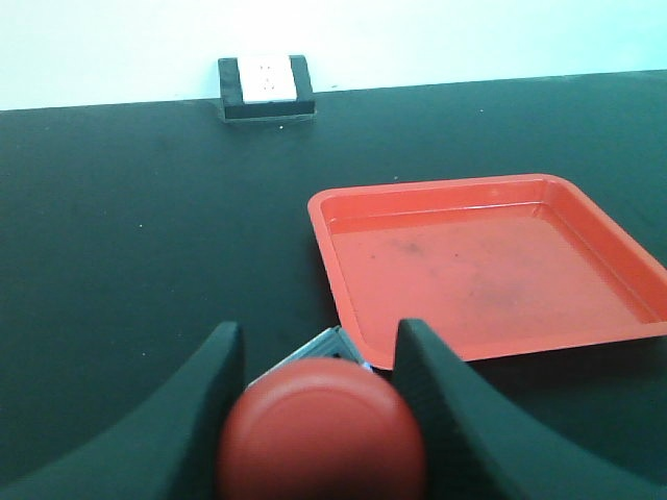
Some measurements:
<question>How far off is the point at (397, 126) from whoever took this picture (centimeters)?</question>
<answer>82.3 cm.</answer>
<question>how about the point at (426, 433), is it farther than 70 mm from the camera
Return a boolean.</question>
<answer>True</answer>
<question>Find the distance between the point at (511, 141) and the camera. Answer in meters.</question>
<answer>0.794 m.</answer>
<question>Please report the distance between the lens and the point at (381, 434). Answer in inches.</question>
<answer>3.5 in.</answer>
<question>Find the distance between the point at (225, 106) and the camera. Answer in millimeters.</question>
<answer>807 mm.</answer>
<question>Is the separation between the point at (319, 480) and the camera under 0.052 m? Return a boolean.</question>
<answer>False</answer>
